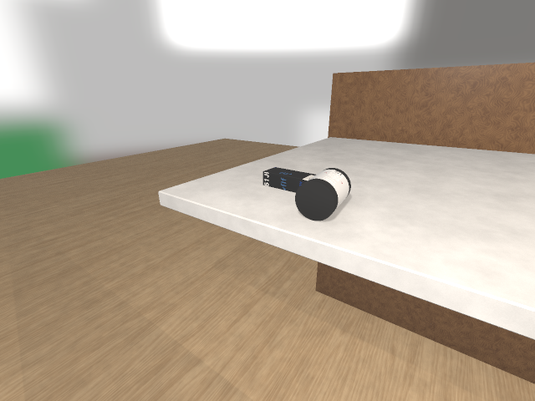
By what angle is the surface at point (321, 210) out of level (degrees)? 90°
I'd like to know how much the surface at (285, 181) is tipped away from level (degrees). 90°
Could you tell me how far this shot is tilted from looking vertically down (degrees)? 68°
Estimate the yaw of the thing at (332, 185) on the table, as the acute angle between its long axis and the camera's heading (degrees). 31°
